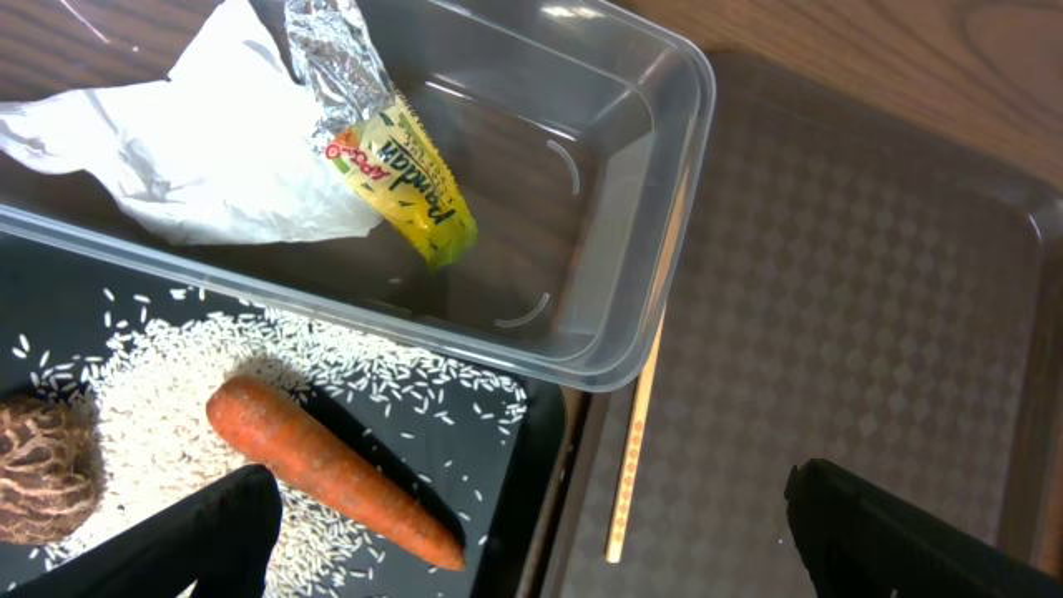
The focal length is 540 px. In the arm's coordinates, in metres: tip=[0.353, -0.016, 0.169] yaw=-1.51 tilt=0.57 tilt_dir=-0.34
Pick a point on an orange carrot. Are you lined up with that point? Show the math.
Orange carrot: pixel (271, 431)
Where the gripper would land: (446, 389)
Offset right in the image: about -0.073 m
Offset up in the image: about -0.013 m
Image right, in the arm's axes = (cos(yaw), sin(yaw)) = (cos(-1.51), sin(-1.51)) = (0.061, -0.998)
Image up, in the arm's axes = (-sin(yaw), cos(yaw)) = (0.998, 0.061)
Move = offset right * image right + offset up * image up = -0.073 * (0.061, -0.998) + (-0.013) * (0.998, 0.061) = (-0.017, 0.072) m
New position = tip + move = (0.353, -0.016) + (-0.017, 0.072) = (0.336, 0.056) m
Distance to move = sqrt((-0.017)^2 + 0.072^2) = 0.074 m
Lined up (within 0.02 m)? 0.074 >= 0.02, so no
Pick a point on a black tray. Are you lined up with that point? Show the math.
Black tray: pixel (53, 281)
Where the gripper would land: (446, 389)
Offset right in the image: about -0.168 m
Offset up in the image: about 0.048 m
Image right, in the arm's axes = (cos(yaw), sin(yaw)) = (cos(-1.51), sin(-1.51)) = (0.061, -0.998)
Image up, in the arm's axes = (-sin(yaw), cos(yaw)) = (0.998, 0.061)
Move = offset right * image right + offset up * image up = -0.168 * (0.061, -0.998) + 0.048 * (0.998, 0.061) = (0.038, 0.171) m
New position = tip + move = (0.353, -0.016) + (0.038, 0.171) = (0.391, 0.155) m
Distance to move = sqrt(0.038^2 + 0.171^2) = 0.175 m
Lined up (within 0.02 m)? 0.175 >= 0.02, so no
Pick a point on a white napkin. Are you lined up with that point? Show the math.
White napkin: pixel (190, 142)
Where the gripper would land: (446, 389)
Offset right in the image: about -0.114 m
Offset up in the image: about 0.109 m
Image right, in the arm's axes = (cos(yaw), sin(yaw)) = (cos(-1.51), sin(-1.51)) = (0.061, -0.998)
Image up, in the arm's axes = (-sin(yaw), cos(yaw)) = (0.998, 0.061)
Move = offset right * image right + offset up * image up = -0.114 * (0.061, -0.998) + 0.109 * (0.998, 0.061) = (0.102, 0.120) m
New position = tip + move = (0.353, -0.016) + (0.102, 0.120) = (0.455, 0.104) m
Distance to move = sqrt(0.102^2 + 0.120^2) = 0.157 m
Lined up (within 0.02 m)? 0.157 >= 0.02, so no
